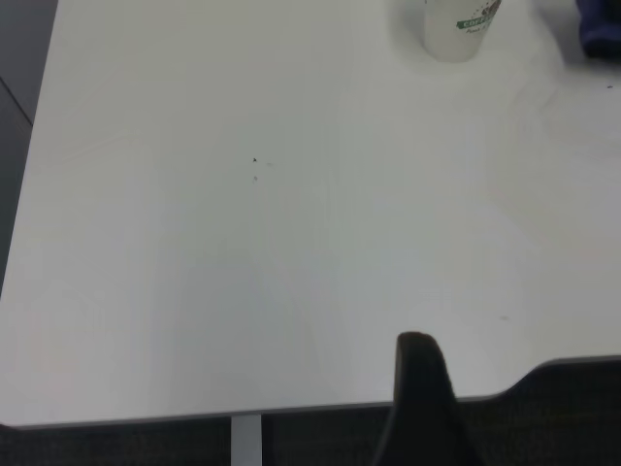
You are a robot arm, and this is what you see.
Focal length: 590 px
Which would the camera see as farther away: point x=146, y=435 or point x=589, y=228? point x=146, y=435
Could you estimate how far point x=217, y=349 is from the camera in cm? 49.3
How much distance lies between point x=453, y=313 and point x=560, y=375, point to point in cm? 104.6
What's the camera depth reading for point x=453, y=313 in cm? 50.0
Report the depth value at point x=560, y=375. Use cm. 140.6
Does point x=190, y=281 fall at a range of less than 26 cm from the camera? no
